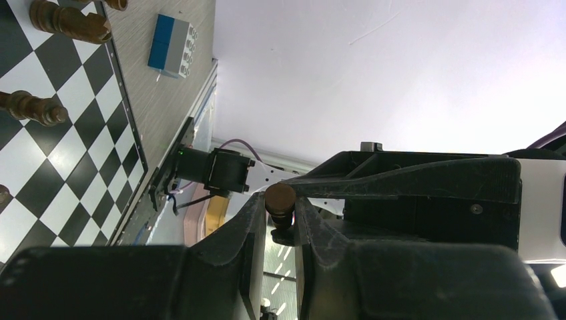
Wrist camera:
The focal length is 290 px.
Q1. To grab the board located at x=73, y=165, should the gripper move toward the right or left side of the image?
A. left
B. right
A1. A.

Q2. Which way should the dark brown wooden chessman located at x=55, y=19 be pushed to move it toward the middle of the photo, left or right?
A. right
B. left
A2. A.

